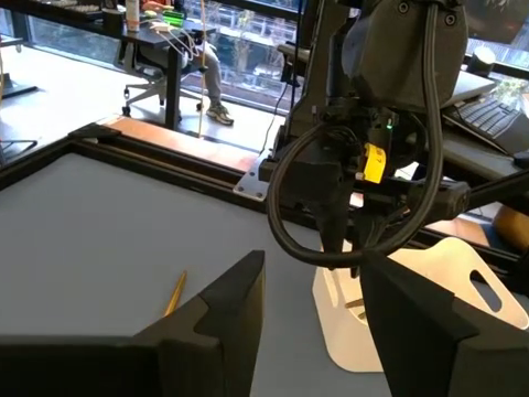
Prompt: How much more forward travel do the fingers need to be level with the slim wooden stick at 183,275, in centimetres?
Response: 25.6 cm

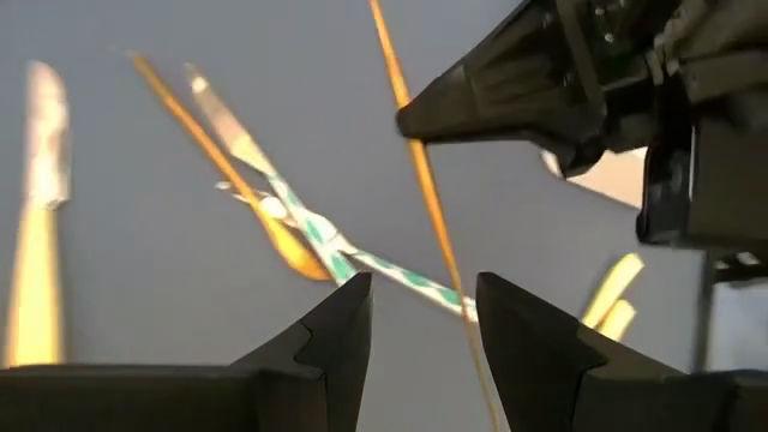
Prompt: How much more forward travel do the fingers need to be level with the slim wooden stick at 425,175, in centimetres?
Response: 24.5 cm

